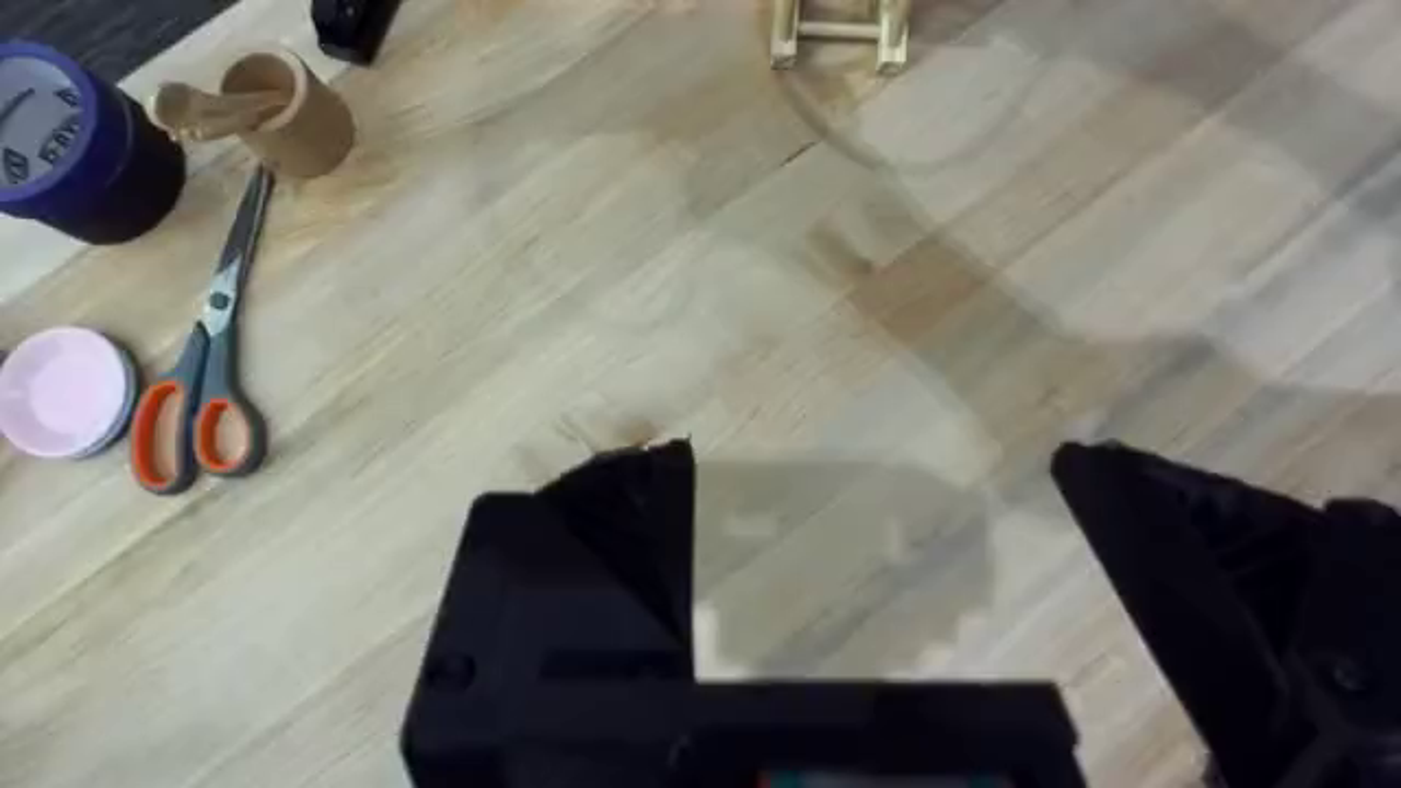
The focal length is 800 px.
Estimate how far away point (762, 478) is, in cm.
46.7
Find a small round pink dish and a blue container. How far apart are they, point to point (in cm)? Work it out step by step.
Small round pink dish: at (66, 373), depth ≈ 48.6 cm
Blue container: at (90, 163), depth ≈ 44.9 cm
Offset in the image plane ≈ 12.5 cm
Depth offset = 48.6 - 44.9 = 3.7 cm
Total distance = √(offset in the image plane² + depth offset²) = √(12.5² + 3.7²) = 13.0 cm
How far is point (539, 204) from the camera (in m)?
0.503
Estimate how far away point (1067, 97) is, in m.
0.498
